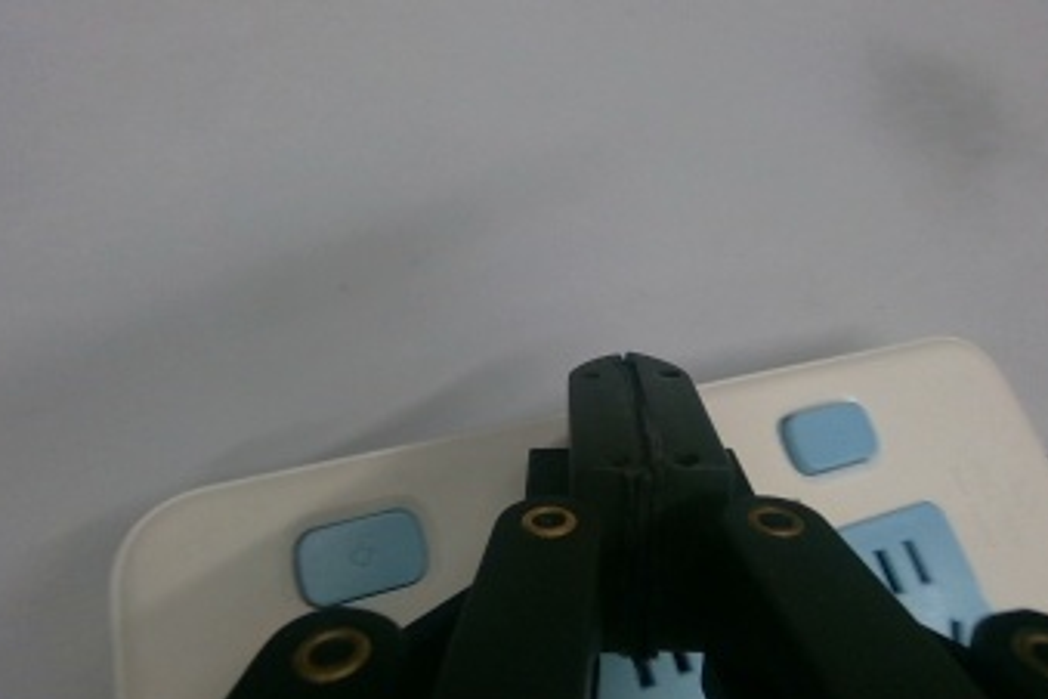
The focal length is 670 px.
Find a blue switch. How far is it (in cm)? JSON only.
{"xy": [360, 555], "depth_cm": 9.7}
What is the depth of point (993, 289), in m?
0.195
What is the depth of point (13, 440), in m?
0.121
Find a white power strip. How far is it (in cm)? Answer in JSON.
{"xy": [928, 385], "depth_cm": 13.5}
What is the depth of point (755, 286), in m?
0.174
